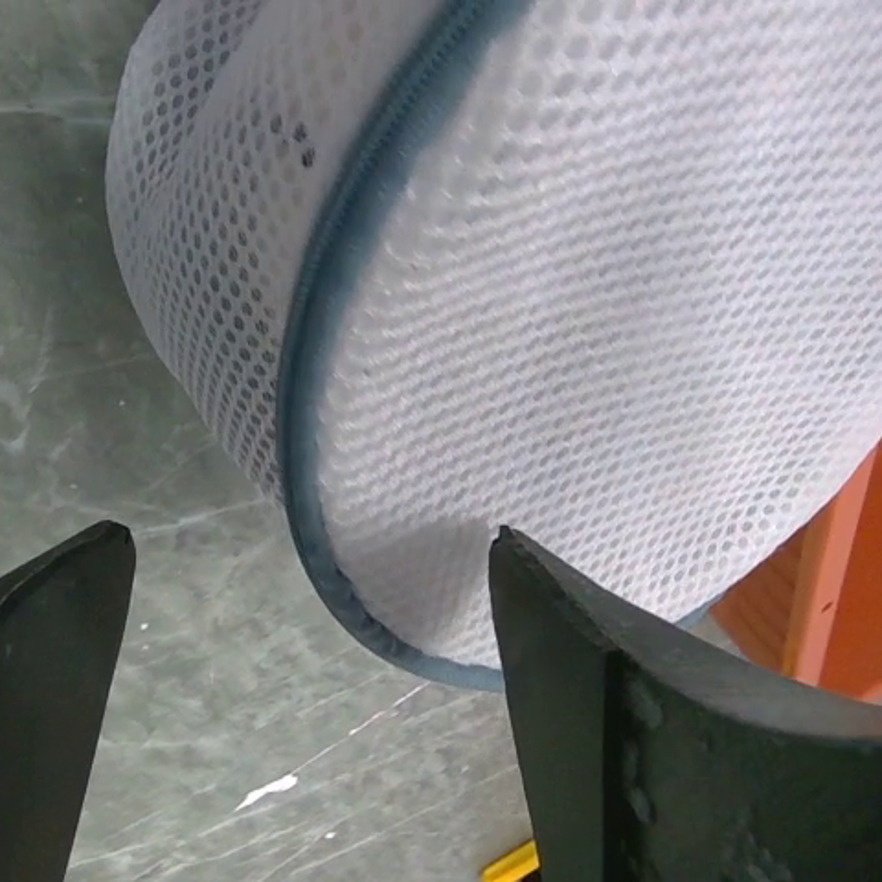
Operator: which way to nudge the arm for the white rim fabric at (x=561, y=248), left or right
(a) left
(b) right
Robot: b
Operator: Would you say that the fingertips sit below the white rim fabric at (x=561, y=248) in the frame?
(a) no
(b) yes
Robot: b
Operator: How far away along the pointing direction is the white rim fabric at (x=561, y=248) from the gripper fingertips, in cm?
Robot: 1.3cm
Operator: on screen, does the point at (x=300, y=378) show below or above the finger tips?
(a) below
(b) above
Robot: b
